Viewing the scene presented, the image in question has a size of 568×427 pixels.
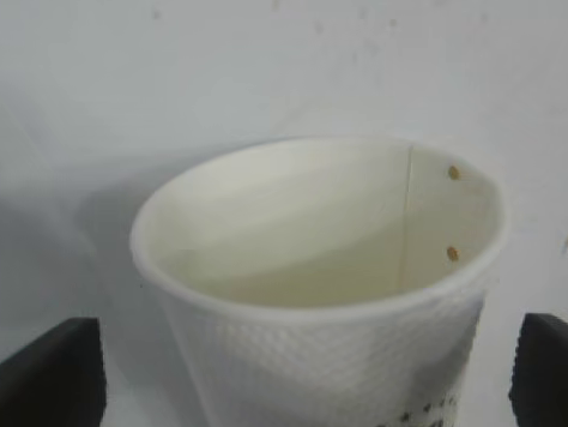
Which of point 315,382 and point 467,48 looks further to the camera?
point 467,48

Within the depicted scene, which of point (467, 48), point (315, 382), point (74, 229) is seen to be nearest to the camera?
point (315, 382)

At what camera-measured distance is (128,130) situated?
212 millimetres

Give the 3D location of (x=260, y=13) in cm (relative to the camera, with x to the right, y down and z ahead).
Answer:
(-0.7, -6.2, 19.2)

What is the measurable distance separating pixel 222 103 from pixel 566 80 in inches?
4.21

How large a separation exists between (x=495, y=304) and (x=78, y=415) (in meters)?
0.148

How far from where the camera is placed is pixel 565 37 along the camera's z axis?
17.9 cm

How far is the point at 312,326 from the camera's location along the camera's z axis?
119 mm

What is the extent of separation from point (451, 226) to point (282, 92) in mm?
70

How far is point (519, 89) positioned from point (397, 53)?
3.9cm

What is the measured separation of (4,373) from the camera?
3.82 inches

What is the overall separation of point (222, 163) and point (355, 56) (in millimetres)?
54

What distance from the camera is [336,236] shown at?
0.212 meters

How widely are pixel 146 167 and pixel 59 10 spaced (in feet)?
0.184

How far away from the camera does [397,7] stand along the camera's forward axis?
184 millimetres

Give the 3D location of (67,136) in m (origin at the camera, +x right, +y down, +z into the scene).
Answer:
(-0.074, -0.026, 0.216)

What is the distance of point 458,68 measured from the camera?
18.6 centimetres

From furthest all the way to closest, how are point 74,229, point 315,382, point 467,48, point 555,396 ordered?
point 74,229
point 467,48
point 315,382
point 555,396

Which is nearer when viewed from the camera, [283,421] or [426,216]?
[283,421]

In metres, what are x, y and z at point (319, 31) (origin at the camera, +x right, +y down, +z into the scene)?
(0.011, -0.056, 0.191)

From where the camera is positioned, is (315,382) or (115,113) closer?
(315,382)

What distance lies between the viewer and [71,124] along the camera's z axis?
0.703 ft

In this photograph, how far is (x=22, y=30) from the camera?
0.206 metres
